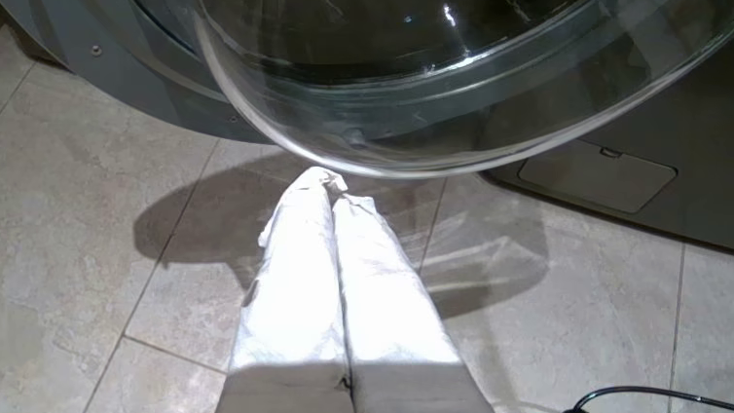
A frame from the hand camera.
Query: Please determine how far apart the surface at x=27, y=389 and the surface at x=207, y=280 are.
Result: 263 millimetres
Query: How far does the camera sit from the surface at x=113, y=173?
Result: 886 millimetres
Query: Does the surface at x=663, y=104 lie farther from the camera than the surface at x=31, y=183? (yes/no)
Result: no
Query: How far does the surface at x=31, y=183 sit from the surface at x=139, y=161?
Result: 158 millimetres
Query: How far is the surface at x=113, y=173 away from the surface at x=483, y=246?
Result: 537 millimetres
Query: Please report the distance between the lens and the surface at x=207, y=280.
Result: 825 millimetres
